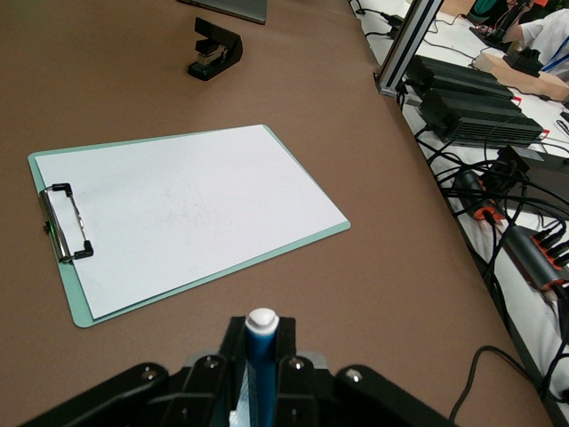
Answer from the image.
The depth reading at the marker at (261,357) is 14.8 cm.
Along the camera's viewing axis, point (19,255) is 29.5 cm out.
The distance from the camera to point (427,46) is 114.9 cm.
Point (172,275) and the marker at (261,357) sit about 19.7 cm from each other.
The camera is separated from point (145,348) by 27.3 cm.
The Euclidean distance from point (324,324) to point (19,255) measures 28.0 cm.
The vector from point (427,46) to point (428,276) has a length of 102.0 cm.
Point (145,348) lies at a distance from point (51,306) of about 8.4 cm.
